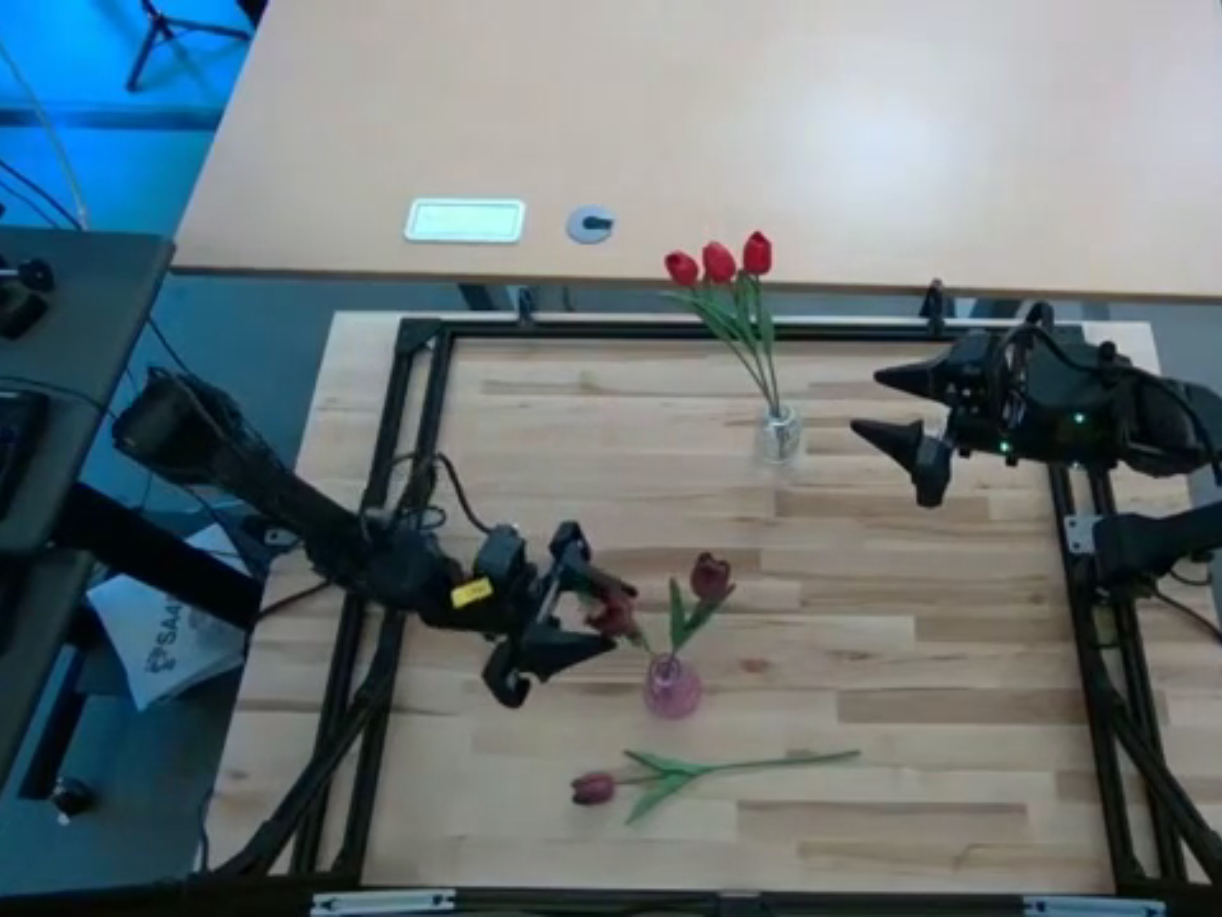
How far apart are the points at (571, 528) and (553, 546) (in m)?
0.024
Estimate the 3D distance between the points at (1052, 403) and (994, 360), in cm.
7.9
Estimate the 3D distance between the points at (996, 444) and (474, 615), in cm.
48.8
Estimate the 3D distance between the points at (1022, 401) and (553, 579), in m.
0.453
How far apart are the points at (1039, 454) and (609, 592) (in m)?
0.399
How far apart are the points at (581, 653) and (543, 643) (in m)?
0.035
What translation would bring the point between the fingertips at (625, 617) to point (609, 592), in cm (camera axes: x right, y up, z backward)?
-1.8, 1.8, -2.8
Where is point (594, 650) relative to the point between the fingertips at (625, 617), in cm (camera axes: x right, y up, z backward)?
-2.5, -2.6, 1.6
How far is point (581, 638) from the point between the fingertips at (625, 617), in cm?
4.3
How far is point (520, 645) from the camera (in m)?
0.688
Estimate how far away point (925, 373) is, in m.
0.755
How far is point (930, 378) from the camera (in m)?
0.758
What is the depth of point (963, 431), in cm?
69.8
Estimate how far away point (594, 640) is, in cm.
70.3
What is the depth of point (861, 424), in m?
0.731
